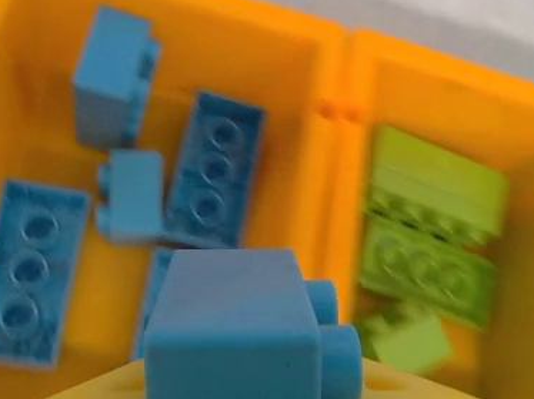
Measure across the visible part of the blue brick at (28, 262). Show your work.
Actual size ≈ 6.4 cm
Opposite edges: (7, 362), (45, 186)
Size in pixels = sqrt((45 - 7)^2 + (362 - 186)^2) = 180 px
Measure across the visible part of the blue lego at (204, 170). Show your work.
Actual size ≈ 3.2 cm
Opposite edges: (177, 165), (253, 180)
Size in pixels = sqrt((253 - 177)^2 + (180 - 165)^2) = 77 px
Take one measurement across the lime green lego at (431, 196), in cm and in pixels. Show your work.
Actual size ≈ 3.7 cm
Opposite edges: (420, 229), (449, 151)
Size in pixels = sqrt((449 - 420)^2 + (229 - 151)^2) = 83 px
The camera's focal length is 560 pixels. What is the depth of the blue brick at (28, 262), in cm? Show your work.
Distance = focal length * actual size / size in pixels = 560 * 6.4 / 180 = 19.9 cm
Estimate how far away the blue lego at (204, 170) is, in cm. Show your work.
Distance = focal length * actual size / size in pixels = 560 * 3.2 / 77 = 23.3 cm
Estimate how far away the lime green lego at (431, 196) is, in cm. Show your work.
Distance = focal length * actual size / size in pixels = 560 * 3.7 / 83 = 25.0 cm
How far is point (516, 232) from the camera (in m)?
0.251
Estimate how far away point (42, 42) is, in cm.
21.2
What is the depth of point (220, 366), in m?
0.063
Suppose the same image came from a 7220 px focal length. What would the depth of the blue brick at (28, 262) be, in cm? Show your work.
Distance = focal length * actual size / size in pixels = 7220 * 6.4 / 180 = 256.7 cm
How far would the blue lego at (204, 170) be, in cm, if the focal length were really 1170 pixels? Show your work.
Distance = focal length * actual size / size in pixels = 1170 * 3.2 / 77 = 48.6 cm
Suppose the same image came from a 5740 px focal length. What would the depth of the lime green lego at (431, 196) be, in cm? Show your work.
Distance = focal length * actual size / size in pixels = 5740 * 3.7 / 83 = 255.9 cm
